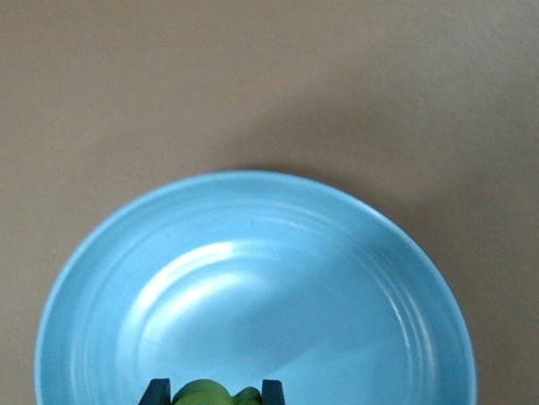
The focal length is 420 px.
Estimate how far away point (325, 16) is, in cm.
18.7
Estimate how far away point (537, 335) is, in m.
0.197
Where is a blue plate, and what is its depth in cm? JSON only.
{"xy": [235, 278], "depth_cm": 20.4}
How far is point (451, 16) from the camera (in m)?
0.182
